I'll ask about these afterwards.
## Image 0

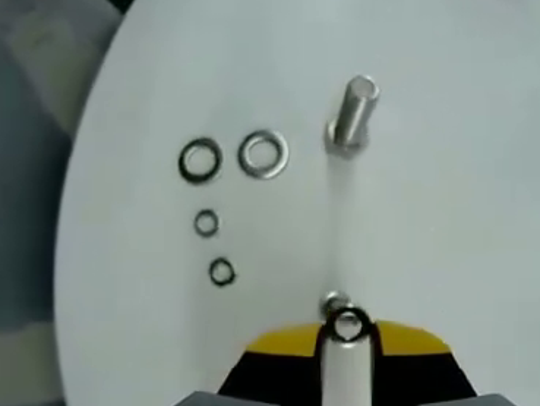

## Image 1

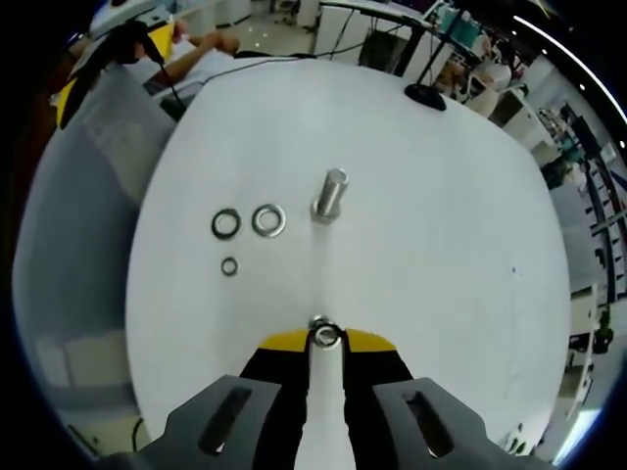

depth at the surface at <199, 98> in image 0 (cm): 23.2
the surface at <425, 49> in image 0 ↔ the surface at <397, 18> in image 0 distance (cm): 4.5
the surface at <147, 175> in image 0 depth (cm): 22.0
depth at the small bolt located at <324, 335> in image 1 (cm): 12.1
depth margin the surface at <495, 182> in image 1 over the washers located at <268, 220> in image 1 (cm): 10.1
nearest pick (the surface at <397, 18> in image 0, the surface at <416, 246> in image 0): surface at <416, 246> in image 0
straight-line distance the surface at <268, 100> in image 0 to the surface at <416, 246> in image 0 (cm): 15.2
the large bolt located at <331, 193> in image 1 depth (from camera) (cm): 17.3
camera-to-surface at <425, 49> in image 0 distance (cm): 23.3
